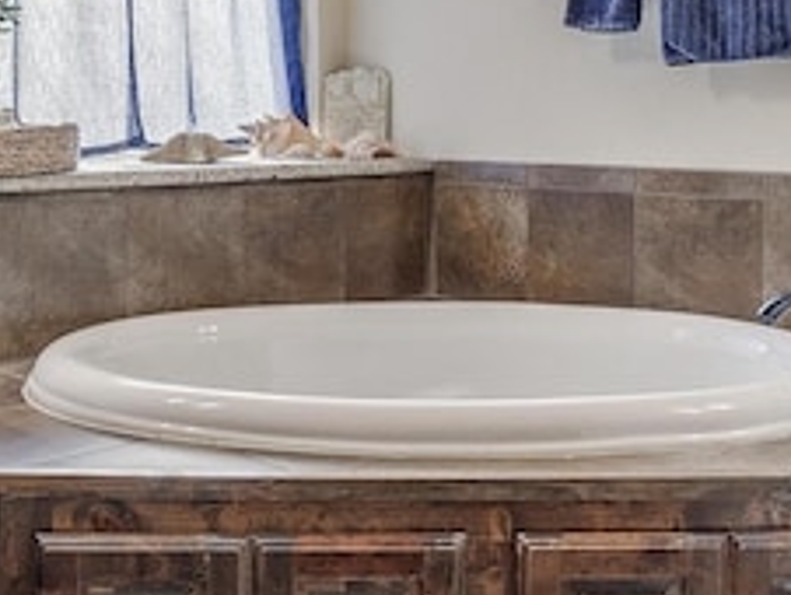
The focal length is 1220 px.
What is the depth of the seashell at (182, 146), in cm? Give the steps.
Edge pixels: (145, 152), (234, 152)
Actual size ≈ 20.3 cm
Size in the image = 234 - 145 = 89 px
Distance from the camera = focal length * actual size / size in the image = 1220 * 20.3 / 89 = 278.3 cm
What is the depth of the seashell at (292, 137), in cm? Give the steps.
Edge pixels: (248, 141), (338, 142)
Actual size ≈ 22.5 cm
Size in the image = sqrt((338 - 248)^2 + (142 - 141)^2) = 90 px
Distance from the camera = focal length * actual size / size in the image = 1220 * 22.5 / 90 = 305.0 cm
